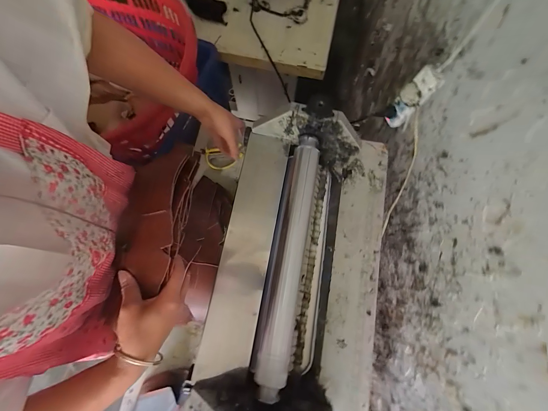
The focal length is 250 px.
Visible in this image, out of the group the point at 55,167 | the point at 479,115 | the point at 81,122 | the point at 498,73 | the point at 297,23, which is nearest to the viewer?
the point at 55,167

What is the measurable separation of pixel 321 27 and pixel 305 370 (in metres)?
0.892

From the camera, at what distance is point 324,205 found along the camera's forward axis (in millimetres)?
532

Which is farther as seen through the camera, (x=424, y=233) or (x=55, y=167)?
(x=424, y=233)

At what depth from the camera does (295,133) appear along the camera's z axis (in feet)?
1.621

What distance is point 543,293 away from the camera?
0.322 metres

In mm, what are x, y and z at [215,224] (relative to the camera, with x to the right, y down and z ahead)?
(-137, 45, 587)

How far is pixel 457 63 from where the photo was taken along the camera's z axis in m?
0.569

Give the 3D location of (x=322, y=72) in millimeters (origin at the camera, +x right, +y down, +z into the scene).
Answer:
(140, -385, 726)

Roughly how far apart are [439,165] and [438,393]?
0.465 m

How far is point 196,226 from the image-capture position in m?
0.574

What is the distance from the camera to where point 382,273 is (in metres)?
0.771

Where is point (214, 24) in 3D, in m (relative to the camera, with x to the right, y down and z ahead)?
(-0.180, -0.551, 0.761)

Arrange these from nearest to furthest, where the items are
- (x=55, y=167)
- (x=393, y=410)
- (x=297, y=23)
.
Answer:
(x=55, y=167) → (x=393, y=410) → (x=297, y=23)

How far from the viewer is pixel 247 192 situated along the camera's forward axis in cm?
61.7

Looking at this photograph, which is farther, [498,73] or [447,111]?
[447,111]

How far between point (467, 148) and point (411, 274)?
31.6 centimetres

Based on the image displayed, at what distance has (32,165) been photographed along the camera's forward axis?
199 mm

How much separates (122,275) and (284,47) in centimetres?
73.1

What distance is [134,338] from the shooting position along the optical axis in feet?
0.967

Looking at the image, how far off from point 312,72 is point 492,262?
62.8 centimetres

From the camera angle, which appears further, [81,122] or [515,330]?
[515,330]

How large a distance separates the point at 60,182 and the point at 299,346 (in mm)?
430
